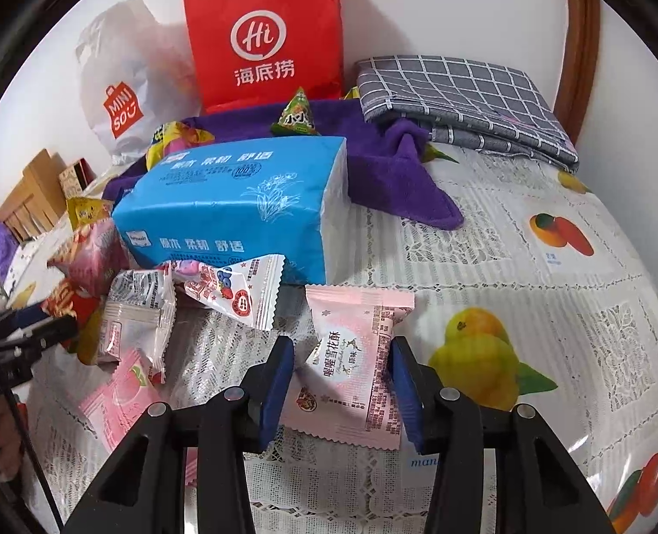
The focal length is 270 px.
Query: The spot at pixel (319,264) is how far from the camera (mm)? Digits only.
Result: 136
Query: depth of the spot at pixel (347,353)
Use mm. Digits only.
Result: 109
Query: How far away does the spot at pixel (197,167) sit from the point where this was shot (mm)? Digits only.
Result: 145
